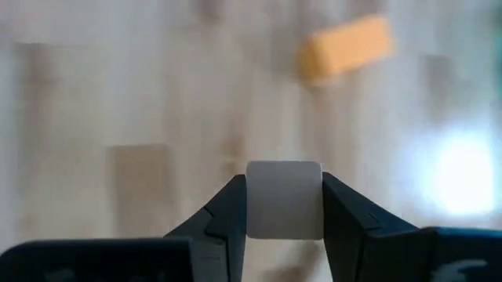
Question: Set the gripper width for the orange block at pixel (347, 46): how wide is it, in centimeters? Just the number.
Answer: 3.1

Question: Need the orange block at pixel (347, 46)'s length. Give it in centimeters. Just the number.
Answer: 7.2

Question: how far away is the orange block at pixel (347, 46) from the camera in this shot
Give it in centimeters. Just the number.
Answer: 18.3

